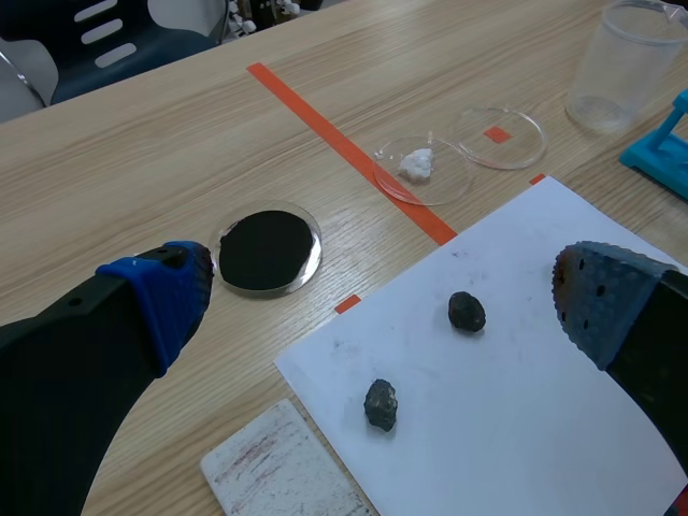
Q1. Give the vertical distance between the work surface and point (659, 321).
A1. Its height is 20.2 cm.

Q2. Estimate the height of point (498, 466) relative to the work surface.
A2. Its height is 0.0 cm.

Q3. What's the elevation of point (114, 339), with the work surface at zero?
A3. Its height is 19.9 cm.

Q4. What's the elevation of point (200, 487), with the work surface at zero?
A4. Its height is 0.0 cm.

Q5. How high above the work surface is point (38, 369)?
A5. Its height is 21.2 cm.

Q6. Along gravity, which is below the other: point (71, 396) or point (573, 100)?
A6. It's point (573, 100).

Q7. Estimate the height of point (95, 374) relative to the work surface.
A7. Its height is 20.0 cm.

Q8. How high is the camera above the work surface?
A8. The camera is at 27.2 cm.

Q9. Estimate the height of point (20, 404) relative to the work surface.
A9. It's 21.2 cm up.

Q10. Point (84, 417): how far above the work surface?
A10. Its height is 19.8 cm.

